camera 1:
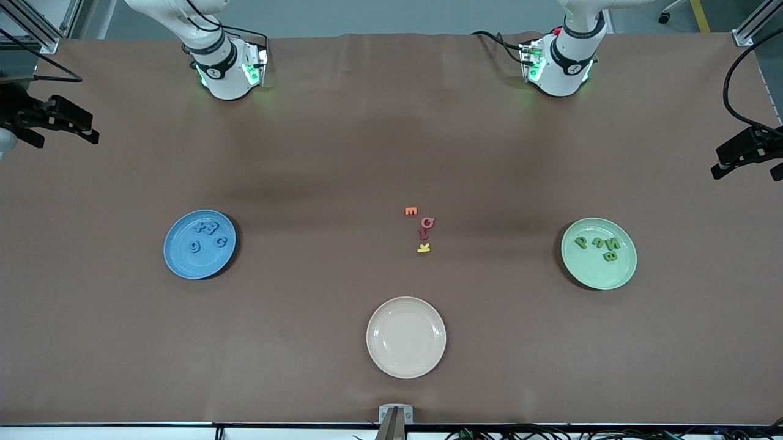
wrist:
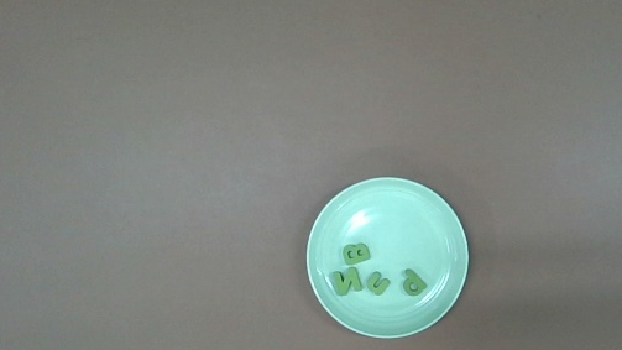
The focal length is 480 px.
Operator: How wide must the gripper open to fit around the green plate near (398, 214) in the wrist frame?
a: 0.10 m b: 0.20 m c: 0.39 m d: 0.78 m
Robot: b
